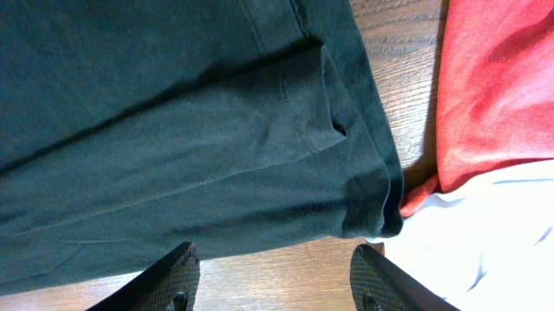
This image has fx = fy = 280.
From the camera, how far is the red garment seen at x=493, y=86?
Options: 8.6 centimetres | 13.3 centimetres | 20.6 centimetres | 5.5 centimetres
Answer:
13.3 centimetres
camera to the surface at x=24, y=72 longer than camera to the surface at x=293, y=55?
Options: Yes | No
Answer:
Yes
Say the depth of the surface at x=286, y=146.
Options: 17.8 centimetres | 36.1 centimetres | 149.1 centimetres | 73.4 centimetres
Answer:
17.8 centimetres
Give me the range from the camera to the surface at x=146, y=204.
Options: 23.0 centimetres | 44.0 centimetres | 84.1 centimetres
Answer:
23.0 centimetres
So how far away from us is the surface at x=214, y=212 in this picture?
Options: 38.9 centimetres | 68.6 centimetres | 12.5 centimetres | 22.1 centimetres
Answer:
22.1 centimetres
